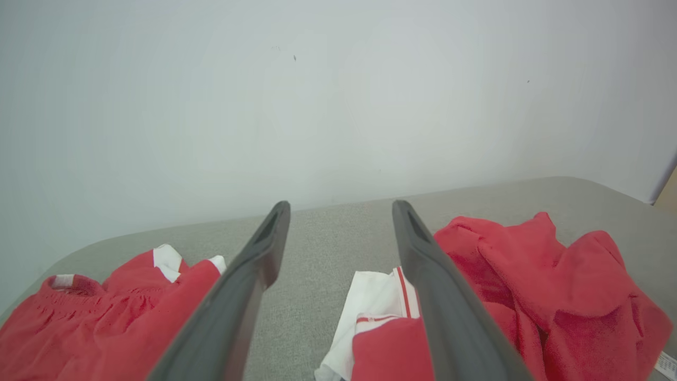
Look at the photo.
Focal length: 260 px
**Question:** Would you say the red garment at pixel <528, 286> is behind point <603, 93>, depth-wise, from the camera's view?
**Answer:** no

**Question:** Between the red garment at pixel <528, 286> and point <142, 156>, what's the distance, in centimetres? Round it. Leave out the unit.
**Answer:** 65

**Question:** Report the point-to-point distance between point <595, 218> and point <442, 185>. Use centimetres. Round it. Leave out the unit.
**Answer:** 33

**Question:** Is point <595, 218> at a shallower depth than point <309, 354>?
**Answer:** no

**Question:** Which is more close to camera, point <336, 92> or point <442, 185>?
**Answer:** point <336, 92>

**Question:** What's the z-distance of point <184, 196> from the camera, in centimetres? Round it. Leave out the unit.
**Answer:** 54

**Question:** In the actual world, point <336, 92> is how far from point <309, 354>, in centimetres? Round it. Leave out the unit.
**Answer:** 48

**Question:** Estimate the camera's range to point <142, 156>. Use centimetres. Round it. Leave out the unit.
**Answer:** 49

